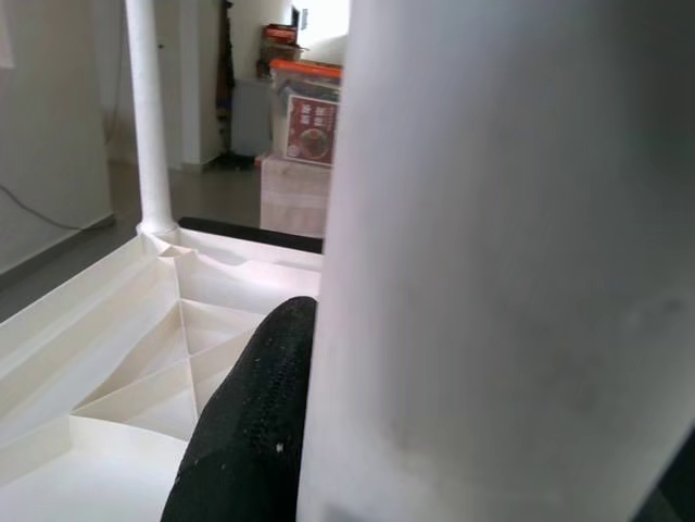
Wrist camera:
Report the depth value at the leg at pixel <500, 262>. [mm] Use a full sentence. The scene depth at the leg at pixel <500, 262> is 48 mm.
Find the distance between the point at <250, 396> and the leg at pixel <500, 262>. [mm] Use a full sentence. The distance from the point at <250, 396> to the leg at pixel <500, 262> is 41 mm.
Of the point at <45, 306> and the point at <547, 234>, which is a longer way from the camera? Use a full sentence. Of the point at <45, 306> and the point at <547, 234>, the camera is farther from the point at <45, 306>.
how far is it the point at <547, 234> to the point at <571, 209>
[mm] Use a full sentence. The vector from the point at <547, 234> to the point at <571, 209> has a length of 3 mm.
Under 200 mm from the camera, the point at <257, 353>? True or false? True
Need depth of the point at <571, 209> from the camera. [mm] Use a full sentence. Along the camera's viewing axis, the point at <571, 209> is 46 mm out.
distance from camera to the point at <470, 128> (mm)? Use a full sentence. The point at <470, 128> sits 45 mm from the camera.
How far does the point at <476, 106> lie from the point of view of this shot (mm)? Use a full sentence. Seen from the camera, the point at <476, 106> lies at a depth of 44 mm.
